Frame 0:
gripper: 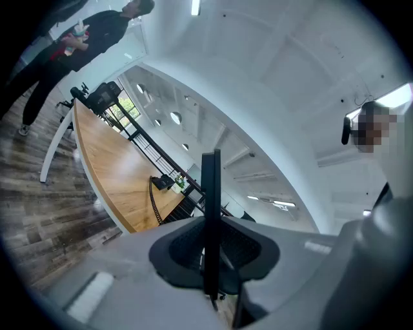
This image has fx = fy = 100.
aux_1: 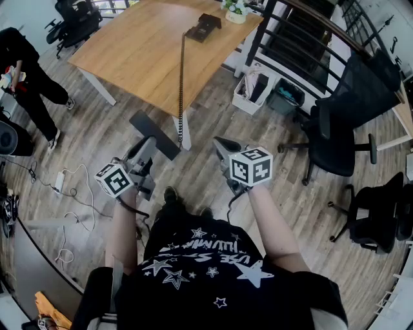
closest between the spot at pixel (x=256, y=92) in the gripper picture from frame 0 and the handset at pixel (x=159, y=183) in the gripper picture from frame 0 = The handset at pixel (x=159, y=183) in the gripper picture from frame 0.
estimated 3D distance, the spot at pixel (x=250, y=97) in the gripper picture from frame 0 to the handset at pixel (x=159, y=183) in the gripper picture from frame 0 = 2.24 meters.
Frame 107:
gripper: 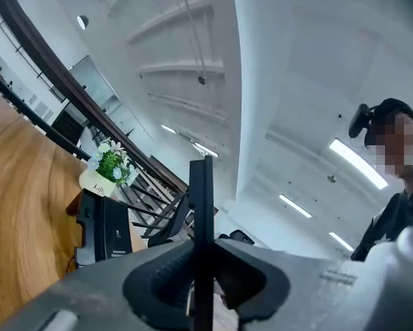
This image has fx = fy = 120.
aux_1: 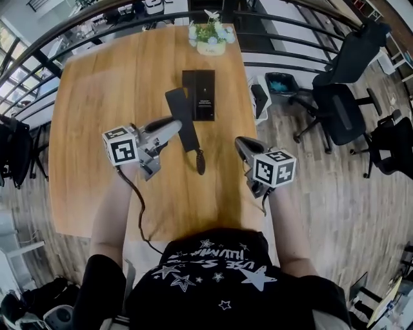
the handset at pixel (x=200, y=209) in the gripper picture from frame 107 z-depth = 0.10 meters.
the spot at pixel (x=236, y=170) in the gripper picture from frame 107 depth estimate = 2.64 meters.
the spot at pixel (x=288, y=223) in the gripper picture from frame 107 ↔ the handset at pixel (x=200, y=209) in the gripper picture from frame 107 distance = 4.82 meters.
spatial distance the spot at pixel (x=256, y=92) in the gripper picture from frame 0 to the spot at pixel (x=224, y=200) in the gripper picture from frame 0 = 5.75 meters.
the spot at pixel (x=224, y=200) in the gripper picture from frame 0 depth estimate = 6.04 meters.
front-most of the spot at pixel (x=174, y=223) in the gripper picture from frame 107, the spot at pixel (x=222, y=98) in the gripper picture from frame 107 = The spot at pixel (x=174, y=223) in the gripper picture from frame 107.
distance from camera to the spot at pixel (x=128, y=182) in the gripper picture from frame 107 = 0.39 meters.
